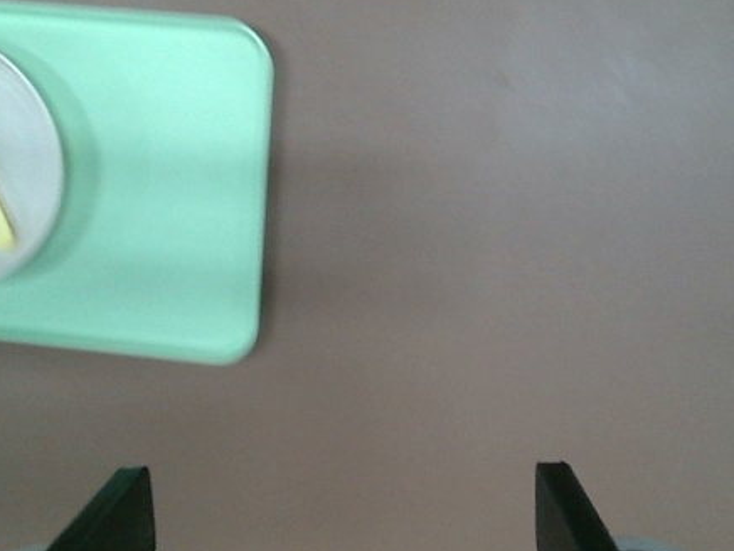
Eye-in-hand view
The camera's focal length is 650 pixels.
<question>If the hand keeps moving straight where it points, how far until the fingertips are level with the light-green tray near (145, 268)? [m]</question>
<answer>0.360</answer>
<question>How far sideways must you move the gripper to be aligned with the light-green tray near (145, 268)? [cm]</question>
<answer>18.0 left</answer>
